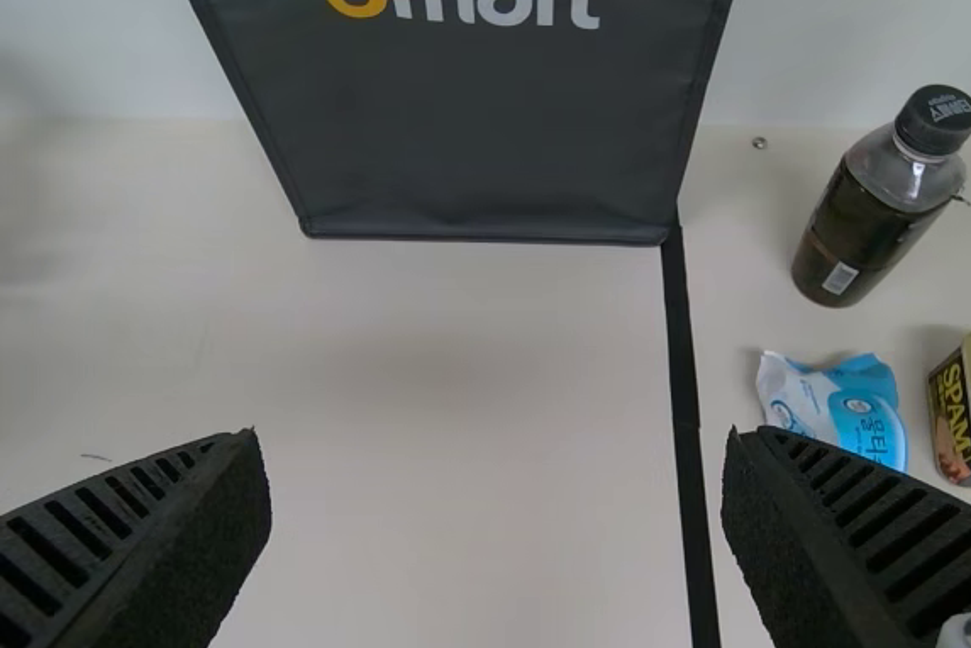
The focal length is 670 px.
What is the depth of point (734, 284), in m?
0.52
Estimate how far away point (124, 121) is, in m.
0.58
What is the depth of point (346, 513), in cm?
44.1
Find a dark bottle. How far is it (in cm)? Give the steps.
Location: (871, 204)
Edges: (842, 155), (924, 231)
Span in pixels = sqrt((924 - 842)**2 + (231 - 155)**2) = 112 px
True span ~ 7.2 cm
Distance = focal length * true span / span in pixels = 670 * 7.2 / 112 = 43.1 cm
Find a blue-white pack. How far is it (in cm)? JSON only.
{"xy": [841, 407], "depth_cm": 41.1}
